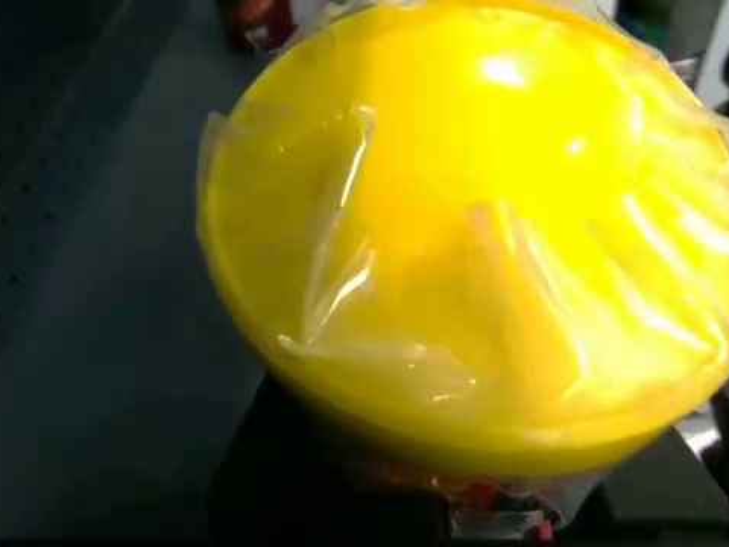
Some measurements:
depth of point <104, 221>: 36 cm
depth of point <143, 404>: 27 cm
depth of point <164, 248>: 34 cm
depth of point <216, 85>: 44 cm
